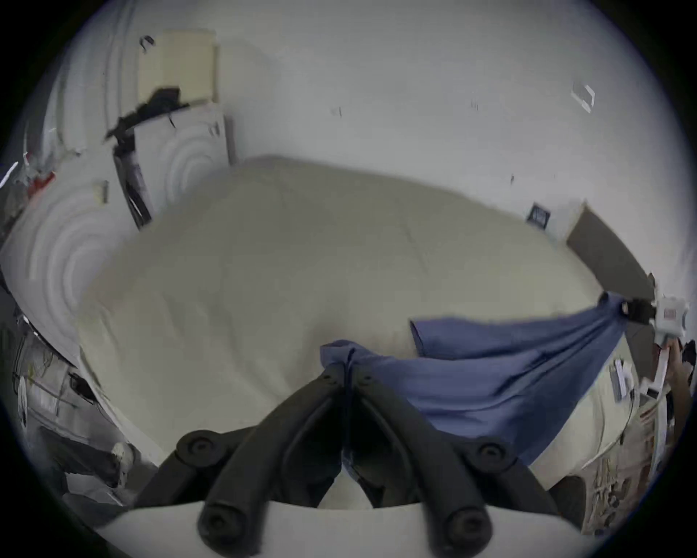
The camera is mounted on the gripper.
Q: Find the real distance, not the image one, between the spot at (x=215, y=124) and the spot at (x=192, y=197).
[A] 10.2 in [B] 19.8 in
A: [B]
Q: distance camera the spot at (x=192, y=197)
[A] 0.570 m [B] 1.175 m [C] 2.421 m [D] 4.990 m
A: [A]
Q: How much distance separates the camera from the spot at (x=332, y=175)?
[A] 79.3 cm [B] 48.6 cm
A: [A]
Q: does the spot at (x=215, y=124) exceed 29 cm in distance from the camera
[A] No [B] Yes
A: [B]
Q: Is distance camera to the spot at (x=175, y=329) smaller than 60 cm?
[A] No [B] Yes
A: [B]
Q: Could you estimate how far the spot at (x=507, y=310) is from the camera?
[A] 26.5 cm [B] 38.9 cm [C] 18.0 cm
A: [B]
